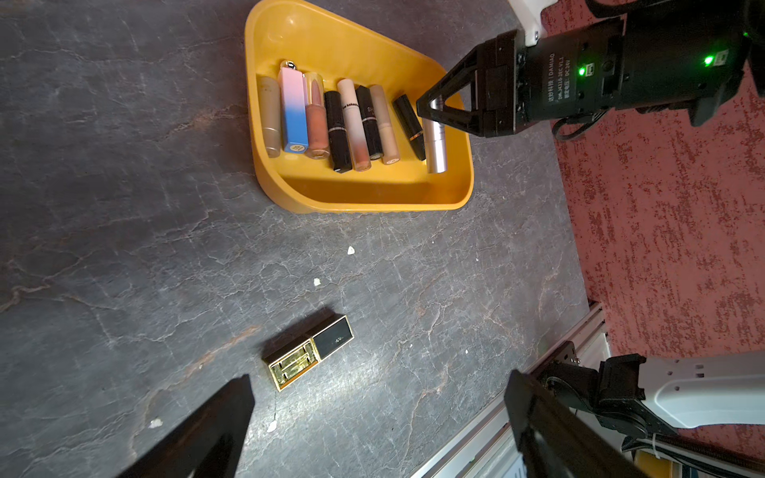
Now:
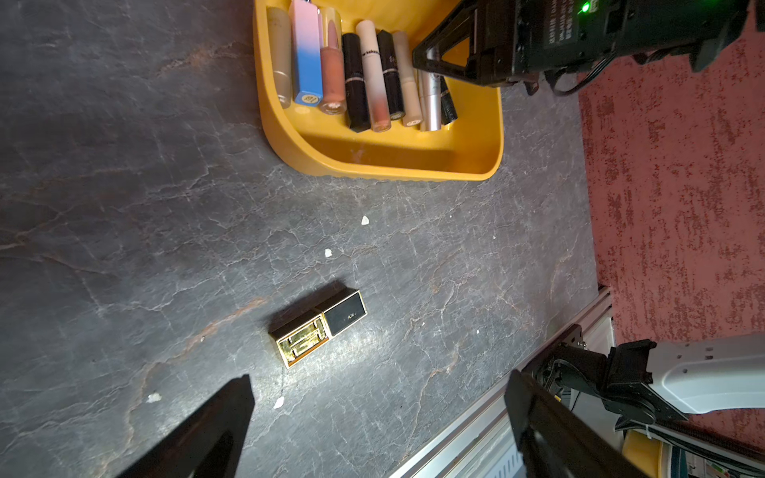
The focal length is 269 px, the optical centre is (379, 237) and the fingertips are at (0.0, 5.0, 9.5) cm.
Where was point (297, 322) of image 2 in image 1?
[288, 347]
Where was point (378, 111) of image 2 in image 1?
[359, 154]
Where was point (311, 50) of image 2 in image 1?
[297, 108]
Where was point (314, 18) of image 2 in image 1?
[300, 81]
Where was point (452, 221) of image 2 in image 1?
[434, 246]
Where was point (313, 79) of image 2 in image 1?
[300, 131]
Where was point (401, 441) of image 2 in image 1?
[394, 465]
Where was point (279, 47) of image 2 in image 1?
[269, 107]
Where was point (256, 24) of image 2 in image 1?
[248, 90]
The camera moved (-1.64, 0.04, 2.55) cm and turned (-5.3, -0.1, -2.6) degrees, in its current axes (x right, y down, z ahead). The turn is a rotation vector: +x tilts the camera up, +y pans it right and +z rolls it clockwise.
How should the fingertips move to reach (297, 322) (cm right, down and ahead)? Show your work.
Match in image 1: (288, 347)
Lens distortion: small
With the camera's turn undone = (288, 347) rotated by (5.3, 0.1, 2.6) degrees = (287, 315)
Parallax in x = 287 - 297 = -10 px
Pixels from centre = 287 - 379 = -92 px
Depth = (focal length * move right - pixels from centre * move ahead) / parallax = (269 * (-1.64) - (-92) * 2.55) / (-10) = (-441.16 - (-234.6)) / (-10) = -206.56 / (-10) = 20.7 cm
Right of the camera: about -6.3 cm
Down from the camera: about 6.1 cm
From the fingertips = (right, down, depth) - fingertips = (-6.3, 6.1, 20.7) - (0.0, 5.0, 9.5) = (-6.3, 1.1, 11.2) cm
Between the fingers? no
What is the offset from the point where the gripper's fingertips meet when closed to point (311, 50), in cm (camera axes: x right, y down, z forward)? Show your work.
Match in image 1: (297, 108)
Lens distortion: small, but non-square pixels can throw off triangulation
Depth: about 21.4 cm
Right of the camera: about -5.4 cm
Down from the camera: about -13.9 cm
From the fingertips = (right, down, depth) - fingertips = (-5.4, -13.9, 21.4) - (0.0, 5.0, 9.5) = (-5.4, -18.9, 11.9) cm
Between the fingers? no
